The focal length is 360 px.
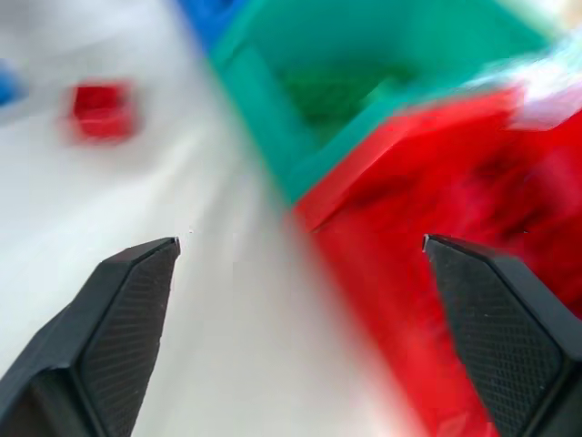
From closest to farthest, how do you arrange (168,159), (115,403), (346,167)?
(115,403) < (346,167) < (168,159)

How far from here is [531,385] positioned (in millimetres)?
60

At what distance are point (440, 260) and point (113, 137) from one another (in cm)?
20.3

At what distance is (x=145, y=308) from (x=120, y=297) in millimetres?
12

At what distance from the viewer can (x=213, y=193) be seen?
8.82 inches

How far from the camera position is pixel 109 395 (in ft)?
0.203

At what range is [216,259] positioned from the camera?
0.660 feet

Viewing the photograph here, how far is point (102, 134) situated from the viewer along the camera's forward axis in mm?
214

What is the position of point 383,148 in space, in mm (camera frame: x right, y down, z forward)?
(39, -27, 143)

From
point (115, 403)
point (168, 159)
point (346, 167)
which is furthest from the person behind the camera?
point (168, 159)

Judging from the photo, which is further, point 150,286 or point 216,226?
point 216,226

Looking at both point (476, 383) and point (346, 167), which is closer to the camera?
point (476, 383)

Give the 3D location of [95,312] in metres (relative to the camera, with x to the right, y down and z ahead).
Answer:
(-0.033, 0.016, 0.061)

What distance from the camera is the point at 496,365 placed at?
0.070 meters

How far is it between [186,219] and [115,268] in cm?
14.4

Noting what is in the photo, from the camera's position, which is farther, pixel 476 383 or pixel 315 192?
pixel 315 192

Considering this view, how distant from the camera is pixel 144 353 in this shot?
76 millimetres

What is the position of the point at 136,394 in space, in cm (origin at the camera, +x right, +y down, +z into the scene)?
(-3.0, 3.6, 7.2)

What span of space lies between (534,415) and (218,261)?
16.1cm

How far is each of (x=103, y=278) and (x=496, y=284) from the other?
0.250 feet

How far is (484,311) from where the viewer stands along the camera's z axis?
7.3 centimetres

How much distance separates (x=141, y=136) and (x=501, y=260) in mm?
217

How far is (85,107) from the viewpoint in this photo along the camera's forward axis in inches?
8.14
